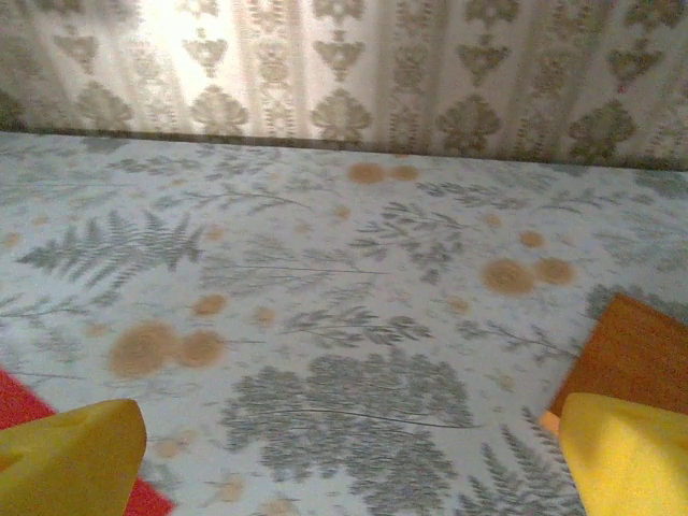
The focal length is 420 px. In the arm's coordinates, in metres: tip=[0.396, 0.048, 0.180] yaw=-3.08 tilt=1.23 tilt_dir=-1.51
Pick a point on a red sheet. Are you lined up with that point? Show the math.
Red sheet: pixel (27, 409)
Going straight down, the gripper lands: below the picture
Error right in the picture ~ -0.209 m
Error up in the picture ~ 0.083 m
Picture right, in the arm's axes = (cos(yaw), sin(yaw)) = (cos(-3.08), sin(-3.08)) = (-0.998, -0.062)
Picture up, in the arm's axes = (-sin(yaw), cos(yaw)) = (0.062, -0.998)
Move = error right * picture right + error up * picture up = -0.209 * (-0.998, -0.062) + 0.083 * (0.062, -0.998) = (0.214, -0.070) m
New position = tip + move = (0.396, 0.048) + (0.214, -0.070) = (0.610, -0.022) m
Length of the move = sqrt(0.214**2 + (-0.070)**2) = 0.225 m
Lined up (within 0.02 m)? 0.225 >= 0.02, so no
